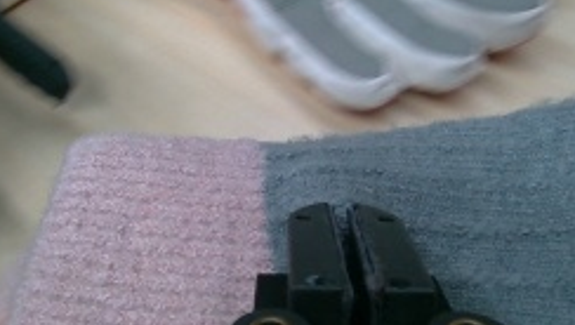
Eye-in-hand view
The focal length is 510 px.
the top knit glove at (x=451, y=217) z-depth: 15.3 cm
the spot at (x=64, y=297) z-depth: 15.4 cm
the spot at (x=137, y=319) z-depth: 14.4 cm
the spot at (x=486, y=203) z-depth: 15.7 cm
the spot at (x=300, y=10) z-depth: 21.9 cm
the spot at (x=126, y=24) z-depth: 27.7 cm
